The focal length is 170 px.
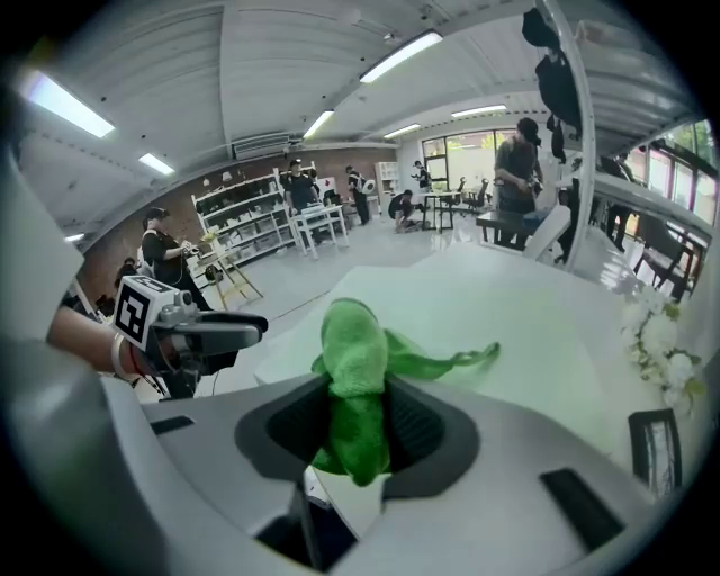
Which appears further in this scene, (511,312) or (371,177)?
(371,177)

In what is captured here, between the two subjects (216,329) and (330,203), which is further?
(330,203)

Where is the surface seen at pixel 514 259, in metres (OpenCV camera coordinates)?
(0.416, -0.087, 0.375)

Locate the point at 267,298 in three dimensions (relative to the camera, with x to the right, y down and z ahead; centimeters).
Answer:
(-127.7, 10.6, 204.9)

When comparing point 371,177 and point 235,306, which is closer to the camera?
point 235,306

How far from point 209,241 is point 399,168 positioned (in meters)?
5.652

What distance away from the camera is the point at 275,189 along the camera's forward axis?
3431 mm

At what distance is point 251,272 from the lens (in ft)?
9.857

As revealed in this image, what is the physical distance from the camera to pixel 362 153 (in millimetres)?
4279

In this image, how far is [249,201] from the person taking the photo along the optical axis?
3.211 metres

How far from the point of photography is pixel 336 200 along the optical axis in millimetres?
3715

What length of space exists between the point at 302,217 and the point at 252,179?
2213 mm

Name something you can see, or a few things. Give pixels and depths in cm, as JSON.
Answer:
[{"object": "cloth", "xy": [356, 370], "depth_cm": 8.4}, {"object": "board", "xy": [507, 315], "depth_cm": 23.3}]

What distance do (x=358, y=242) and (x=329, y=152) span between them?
2989 mm

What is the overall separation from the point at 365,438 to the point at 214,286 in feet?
13.773

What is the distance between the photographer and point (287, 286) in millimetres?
2255

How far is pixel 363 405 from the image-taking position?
8.1 cm

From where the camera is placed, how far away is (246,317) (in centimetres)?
21.2
